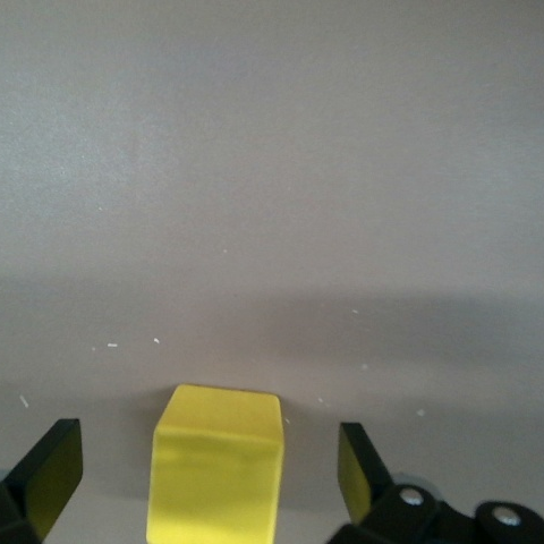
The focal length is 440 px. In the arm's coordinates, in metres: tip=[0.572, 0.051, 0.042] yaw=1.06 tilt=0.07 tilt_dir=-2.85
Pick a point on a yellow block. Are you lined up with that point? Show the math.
Yellow block: pixel (219, 436)
Where the gripper would land: (214, 433)
Offset right in the picture: about 0.003 m
Offset up in the picture: about -0.001 m
Picture right, in the arm's axes = (cos(yaw), sin(yaw)) = (cos(1.06), sin(1.06)) = (0.489, 0.872)
Picture up, in the arm's axes = (-sin(yaw), cos(yaw)) = (-0.872, 0.489)
Move = offset right * picture right + offset up * picture up = 0.003 * (0.489, 0.872) + (-0.001) * (-0.872, 0.489) = (0.002, 0.002) m
Goal = tip + move = (0.572, 0.051) + (0.002, 0.002) = (0.574, 0.053) m
Length of the move = sqrt(0.002^2 + 0.002^2) = 0.003 m
Lined up (within 0.02 m)? 0.003 < 0.02, so yes
